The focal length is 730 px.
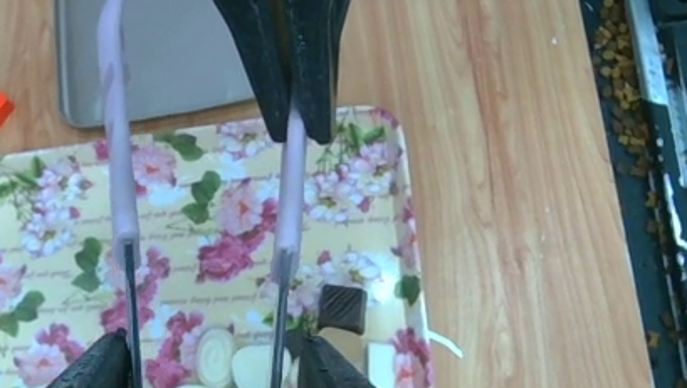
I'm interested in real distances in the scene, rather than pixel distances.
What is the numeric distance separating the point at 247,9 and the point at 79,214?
13.41 inches

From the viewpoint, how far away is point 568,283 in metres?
0.437

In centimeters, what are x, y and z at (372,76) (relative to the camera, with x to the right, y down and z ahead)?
(1.6, -7.5, 49.0)

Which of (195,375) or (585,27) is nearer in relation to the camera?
(195,375)

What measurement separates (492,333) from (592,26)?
217 mm

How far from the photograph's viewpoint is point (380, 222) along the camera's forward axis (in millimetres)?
453

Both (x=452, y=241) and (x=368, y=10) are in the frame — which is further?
(x=368, y=10)

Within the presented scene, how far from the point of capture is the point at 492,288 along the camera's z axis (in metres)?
0.438

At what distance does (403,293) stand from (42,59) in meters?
0.308

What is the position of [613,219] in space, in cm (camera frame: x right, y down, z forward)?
(15.2, 1.6, 44.8)

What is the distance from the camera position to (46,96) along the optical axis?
503 mm

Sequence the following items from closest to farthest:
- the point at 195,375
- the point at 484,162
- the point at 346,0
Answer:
the point at 346,0, the point at 195,375, the point at 484,162

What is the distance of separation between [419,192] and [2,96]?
0.295 m

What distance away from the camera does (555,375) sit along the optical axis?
0.419 meters

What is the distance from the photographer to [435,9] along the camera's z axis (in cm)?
50.3

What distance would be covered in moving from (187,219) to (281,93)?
0.956ft

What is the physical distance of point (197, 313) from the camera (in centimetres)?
43.6

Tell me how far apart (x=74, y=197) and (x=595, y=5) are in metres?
0.364

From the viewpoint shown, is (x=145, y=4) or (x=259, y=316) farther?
(x=145, y=4)

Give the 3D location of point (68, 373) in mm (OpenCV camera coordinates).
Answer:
(-44, 29, 109)

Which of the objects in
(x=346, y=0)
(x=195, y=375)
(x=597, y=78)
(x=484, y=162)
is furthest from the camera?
(x=597, y=78)

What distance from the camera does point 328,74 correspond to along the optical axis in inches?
7.13

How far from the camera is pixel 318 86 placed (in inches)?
7.16
